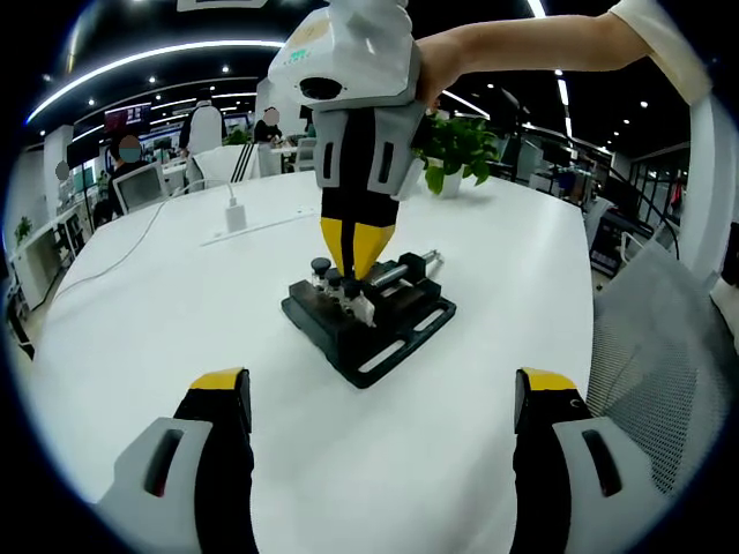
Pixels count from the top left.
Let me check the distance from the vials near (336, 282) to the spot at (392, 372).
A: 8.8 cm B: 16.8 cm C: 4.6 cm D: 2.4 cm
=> A: 8.8 cm
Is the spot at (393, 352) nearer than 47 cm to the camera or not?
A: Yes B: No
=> A: Yes
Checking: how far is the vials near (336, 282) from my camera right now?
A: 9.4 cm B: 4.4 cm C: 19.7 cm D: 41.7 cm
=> C: 19.7 cm
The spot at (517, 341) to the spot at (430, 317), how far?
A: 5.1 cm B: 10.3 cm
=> B: 10.3 cm
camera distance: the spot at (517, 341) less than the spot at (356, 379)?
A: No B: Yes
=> A: No
